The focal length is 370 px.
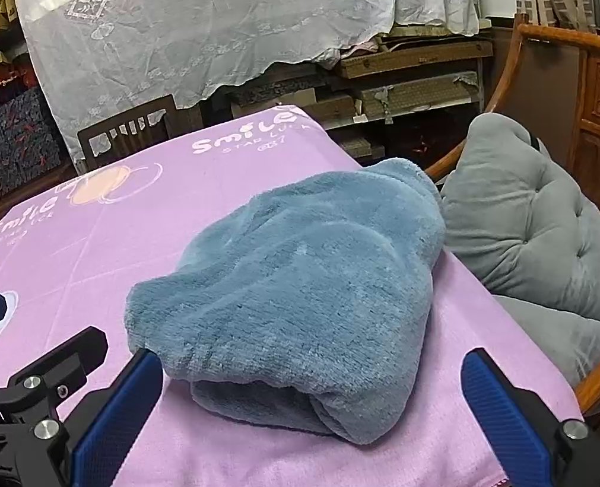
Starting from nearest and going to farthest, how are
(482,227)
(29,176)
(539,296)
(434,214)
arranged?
(434,214), (539,296), (482,227), (29,176)

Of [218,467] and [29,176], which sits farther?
[29,176]

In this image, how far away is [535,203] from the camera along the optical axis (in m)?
0.469

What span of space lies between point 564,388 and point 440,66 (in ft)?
4.958

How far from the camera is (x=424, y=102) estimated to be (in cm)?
142.8

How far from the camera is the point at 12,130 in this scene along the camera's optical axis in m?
1.232

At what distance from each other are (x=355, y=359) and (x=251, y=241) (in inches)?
5.88

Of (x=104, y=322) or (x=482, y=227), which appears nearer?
(x=104, y=322)

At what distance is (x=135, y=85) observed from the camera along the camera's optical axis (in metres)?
1.176

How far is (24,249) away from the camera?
0.573 m

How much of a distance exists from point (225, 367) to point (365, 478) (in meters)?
0.106

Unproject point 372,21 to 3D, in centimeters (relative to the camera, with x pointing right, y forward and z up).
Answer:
(28.0, 123.2, 88.5)

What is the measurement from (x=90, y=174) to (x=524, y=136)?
972 mm

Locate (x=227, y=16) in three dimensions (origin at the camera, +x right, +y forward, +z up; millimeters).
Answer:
(-275, 1147, 846)

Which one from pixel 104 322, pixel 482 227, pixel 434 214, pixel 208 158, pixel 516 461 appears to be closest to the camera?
pixel 516 461

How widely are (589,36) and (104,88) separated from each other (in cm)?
147.5

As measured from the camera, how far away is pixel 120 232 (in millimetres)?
525

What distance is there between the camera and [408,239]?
254 mm

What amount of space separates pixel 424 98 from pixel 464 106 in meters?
0.314

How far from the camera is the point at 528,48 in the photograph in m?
1.111

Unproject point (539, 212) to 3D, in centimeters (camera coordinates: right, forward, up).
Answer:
(35.9, 46.1, 4.8)

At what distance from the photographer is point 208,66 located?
1230 millimetres

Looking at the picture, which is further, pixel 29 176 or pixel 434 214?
pixel 29 176
